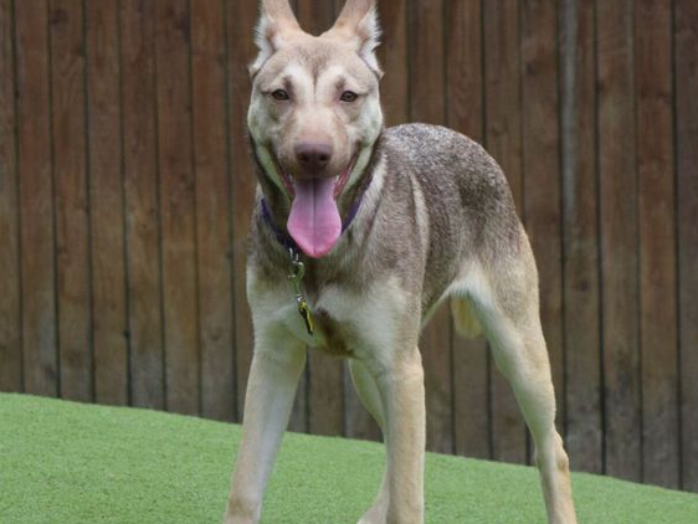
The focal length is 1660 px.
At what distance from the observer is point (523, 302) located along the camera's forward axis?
5918mm

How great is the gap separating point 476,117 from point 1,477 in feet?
10.7

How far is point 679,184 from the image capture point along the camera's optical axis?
26.8ft

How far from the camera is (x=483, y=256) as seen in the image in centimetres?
595

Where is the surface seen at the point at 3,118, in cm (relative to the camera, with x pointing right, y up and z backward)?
(-181, 75, -868)

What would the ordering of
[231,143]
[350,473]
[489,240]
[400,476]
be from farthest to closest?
[231,143], [350,473], [489,240], [400,476]

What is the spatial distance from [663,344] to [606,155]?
38.5 inches

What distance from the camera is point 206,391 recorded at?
8.54 metres

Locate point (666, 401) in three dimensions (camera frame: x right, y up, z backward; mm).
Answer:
(1578, -695, -8217)

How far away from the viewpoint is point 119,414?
760cm

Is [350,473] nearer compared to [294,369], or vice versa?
[294,369]

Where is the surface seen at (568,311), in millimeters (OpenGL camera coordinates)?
(1091, -244, -8235)

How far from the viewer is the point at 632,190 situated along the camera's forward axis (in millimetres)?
8196

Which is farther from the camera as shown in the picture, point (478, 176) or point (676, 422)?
point (676, 422)

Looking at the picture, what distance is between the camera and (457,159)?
19.8 feet

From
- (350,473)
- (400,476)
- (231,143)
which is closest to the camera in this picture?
(400,476)

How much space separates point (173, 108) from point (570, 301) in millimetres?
2249

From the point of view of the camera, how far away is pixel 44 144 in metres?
8.64

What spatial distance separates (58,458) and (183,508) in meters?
0.68

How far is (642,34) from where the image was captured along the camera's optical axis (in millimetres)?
8153

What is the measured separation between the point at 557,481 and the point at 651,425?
256cm

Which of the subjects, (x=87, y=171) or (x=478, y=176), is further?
(x=87, y=171)

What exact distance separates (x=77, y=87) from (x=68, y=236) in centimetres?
77
